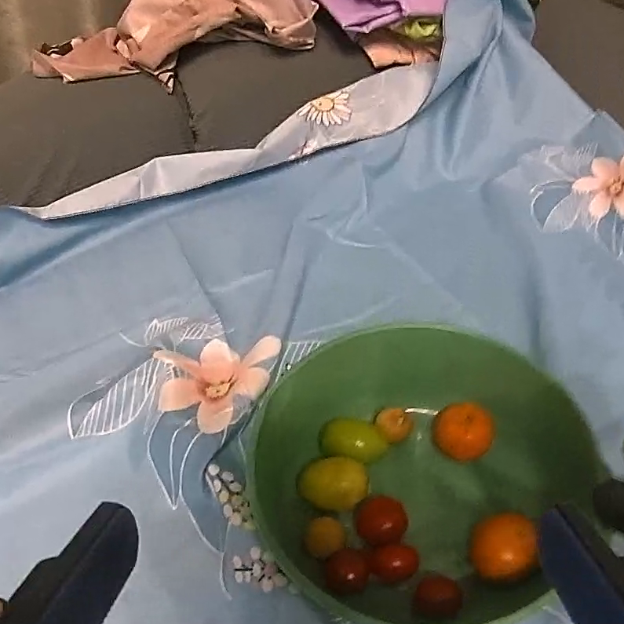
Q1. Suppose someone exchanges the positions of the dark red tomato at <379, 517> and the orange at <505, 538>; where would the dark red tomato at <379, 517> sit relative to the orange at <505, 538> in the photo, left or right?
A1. right

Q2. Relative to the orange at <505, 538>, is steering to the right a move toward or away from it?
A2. toward

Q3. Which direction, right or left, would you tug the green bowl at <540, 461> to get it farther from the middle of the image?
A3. right

